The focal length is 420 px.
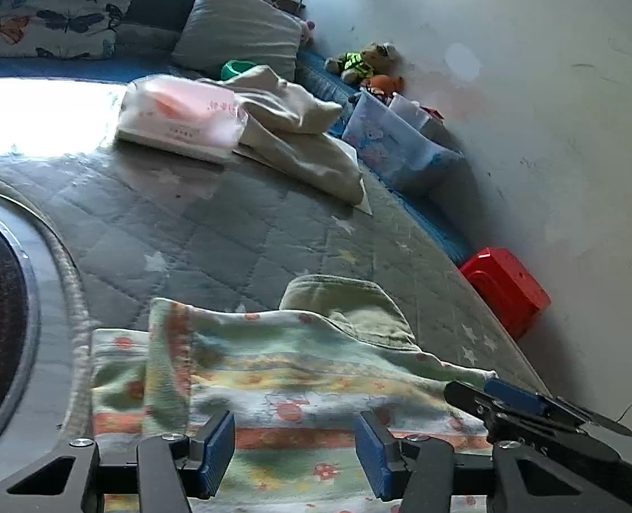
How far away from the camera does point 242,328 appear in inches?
9.55

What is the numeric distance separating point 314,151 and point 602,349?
4.437 feet

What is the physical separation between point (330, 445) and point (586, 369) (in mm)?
1500

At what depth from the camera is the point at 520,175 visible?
1.481 m

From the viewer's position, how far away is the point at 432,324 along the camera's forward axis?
407 mm

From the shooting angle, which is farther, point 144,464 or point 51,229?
point 51,229

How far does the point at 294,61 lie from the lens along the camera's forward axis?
1.893 m

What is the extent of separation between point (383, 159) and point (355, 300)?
135.5cm

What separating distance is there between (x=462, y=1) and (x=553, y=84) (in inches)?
23.15

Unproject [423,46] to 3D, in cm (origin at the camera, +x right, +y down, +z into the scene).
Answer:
(49.9, -99.0, 173.6)

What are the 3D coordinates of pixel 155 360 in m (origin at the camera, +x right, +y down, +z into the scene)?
(-0.080, 0.051, 0.195)

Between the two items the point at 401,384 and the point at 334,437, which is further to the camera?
the point at 401,384

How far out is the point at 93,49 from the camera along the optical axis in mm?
1341

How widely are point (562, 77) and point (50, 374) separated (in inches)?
69.21

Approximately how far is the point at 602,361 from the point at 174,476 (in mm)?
1623

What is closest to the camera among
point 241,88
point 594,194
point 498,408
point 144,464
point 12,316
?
point 144,464

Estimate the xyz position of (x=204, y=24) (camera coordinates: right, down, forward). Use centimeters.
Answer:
(-46.4, -103.5, 158.7)

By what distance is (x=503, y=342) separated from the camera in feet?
1.537

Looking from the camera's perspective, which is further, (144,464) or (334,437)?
(334,437)

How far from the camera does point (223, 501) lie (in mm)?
162

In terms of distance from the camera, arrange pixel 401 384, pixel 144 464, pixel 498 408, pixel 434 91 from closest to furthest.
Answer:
pixel 144 464, pixel 498 408, pixel 401 384, pixel 434 91

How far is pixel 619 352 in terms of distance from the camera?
1.199m

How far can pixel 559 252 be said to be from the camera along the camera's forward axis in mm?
1377
